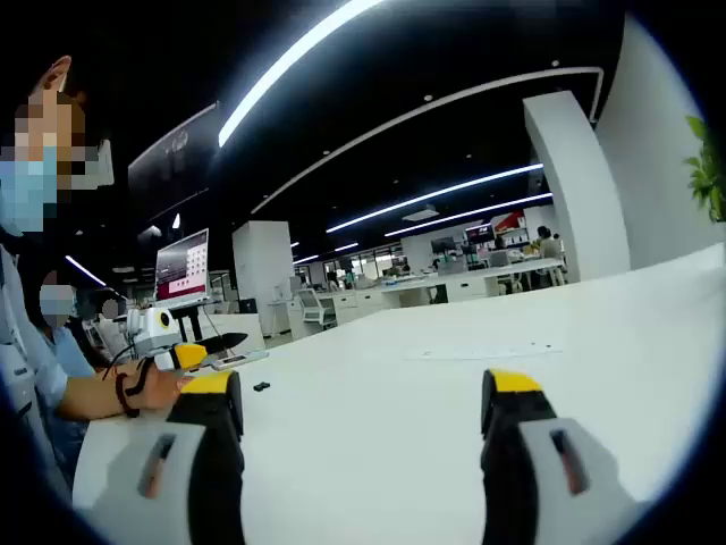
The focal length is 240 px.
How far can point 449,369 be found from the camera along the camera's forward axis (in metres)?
0.335

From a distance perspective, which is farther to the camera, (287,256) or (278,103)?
(287,256)

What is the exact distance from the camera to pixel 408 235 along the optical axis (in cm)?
491.3

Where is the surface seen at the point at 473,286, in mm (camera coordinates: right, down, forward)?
(1052, 149, 2098)

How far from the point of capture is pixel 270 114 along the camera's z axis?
6.763 feet

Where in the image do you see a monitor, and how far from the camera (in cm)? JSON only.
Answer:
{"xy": [182, 267], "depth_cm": 70.3}

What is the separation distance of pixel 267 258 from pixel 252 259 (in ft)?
1.074

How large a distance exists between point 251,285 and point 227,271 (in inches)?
37.63

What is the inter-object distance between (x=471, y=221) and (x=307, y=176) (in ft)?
11.672

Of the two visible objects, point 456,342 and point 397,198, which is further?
point 397,198

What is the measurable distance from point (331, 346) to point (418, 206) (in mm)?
4729

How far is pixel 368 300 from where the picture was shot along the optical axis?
2.926 metres

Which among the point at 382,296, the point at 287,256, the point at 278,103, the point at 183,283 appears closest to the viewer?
the point at 183,283

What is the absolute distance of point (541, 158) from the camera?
80.42 inches

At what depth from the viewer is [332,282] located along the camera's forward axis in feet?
16.154

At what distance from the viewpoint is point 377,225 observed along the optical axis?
4899 millimetres

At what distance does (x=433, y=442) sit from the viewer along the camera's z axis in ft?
0.578

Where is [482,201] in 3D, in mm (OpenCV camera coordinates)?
(2694, -1559, 4738)

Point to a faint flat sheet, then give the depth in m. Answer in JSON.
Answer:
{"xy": [482, 352], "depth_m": 0.361}
